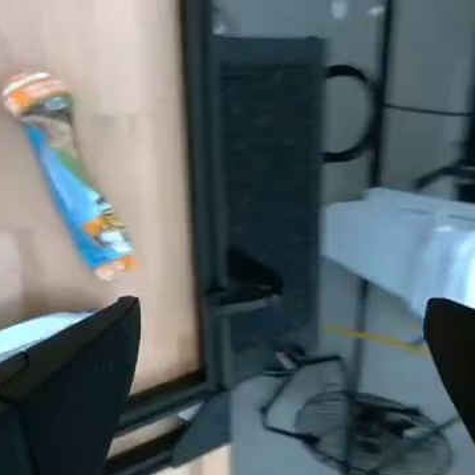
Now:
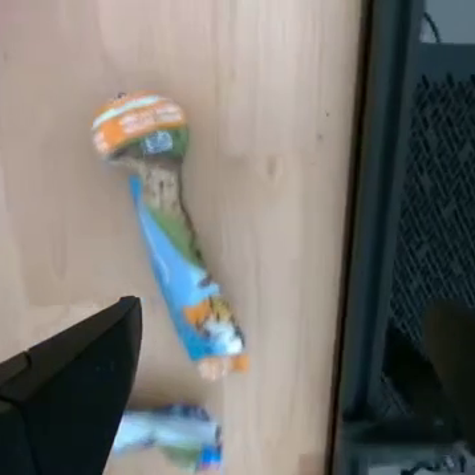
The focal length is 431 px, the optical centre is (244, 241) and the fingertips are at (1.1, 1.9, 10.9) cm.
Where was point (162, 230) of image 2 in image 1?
[63, 164]
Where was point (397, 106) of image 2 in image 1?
[207, 79]
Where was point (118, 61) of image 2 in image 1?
[12, 47]
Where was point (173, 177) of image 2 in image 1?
[67, 127]
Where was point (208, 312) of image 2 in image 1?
[103, 225]
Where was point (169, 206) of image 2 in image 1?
[67, 146]
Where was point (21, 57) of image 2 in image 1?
out of view
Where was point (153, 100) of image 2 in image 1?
[44, 75]
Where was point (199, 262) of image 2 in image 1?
[93, 186]
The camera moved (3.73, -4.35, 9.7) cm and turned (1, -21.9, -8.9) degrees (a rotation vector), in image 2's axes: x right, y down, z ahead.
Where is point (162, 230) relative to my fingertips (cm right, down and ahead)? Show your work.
In image 1: (63, 164)
Lens distortion: small
With the camera's turn undone = (63, 164) rotated by (-1, 21.9, 8.9) degrees = (249, 164)
Disparity in x = 249 - 162 = 87 px
Pixels from centre = 249 - 244 = 5 px
Depth = (focal length * move right - pixels from centre * move ahead) / disparity = (431 * 3.73 - 5 * 9.7) / 87 = (1607.63 - 48.5) / 87 = 1559.13 / 87 = 17.9 cm
Right of the camera = (x - centre x) * depth / focal length = (162 - 244) * 17.9 / 431 = -3.4 cm
Down from the camera = (y - centre y) * depth / focal length = (230 - 241) * 17.9 / 431 = -0.5 cm
From the fingertips = (right, down, depth) - fingertips = (-3.4, -0.5, 17.9) - (1.1, 1.9, 10.9) = (-4.5, -2.4, 7.0) cm
Would closing now pinch that exact spot? no
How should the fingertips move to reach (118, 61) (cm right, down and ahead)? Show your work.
In image 1: (12, 47)
Lens distortion: small
With the camera's turn undone = (12, 47) rotated by (-1, 21.9, 8.9) degrees = (223, 58)
Disparity in x = 223 - 118 = 105 px
Pixels from centre = 223 - 244 = -21 px
Depth = (focal length * move right - pixels from centre * move ahead) / disparity = (431 * 3.73 - (-21) * 9.7) / 105 = (1607.63 - (-203.7)) / 105 = 1811.33 / 105 = 17.3 cm
Right of the camera = (x - centre x) * depth / focal length = (118 - 244) * 17.3 / 431 = -5.1 cm
Down from the camera = (y - centre y) * depth / focal length = (61 - 241) * 17.3 / 431 = -7.2 cm
From the fingertips = (right, down, depth) - fingertips = (-5.1, -7.2, 17.3) - (1.1, 1.9, 10.9) = (-6.2, -9.1, 6.4) cm
Would closing now pinch that exact spot? no
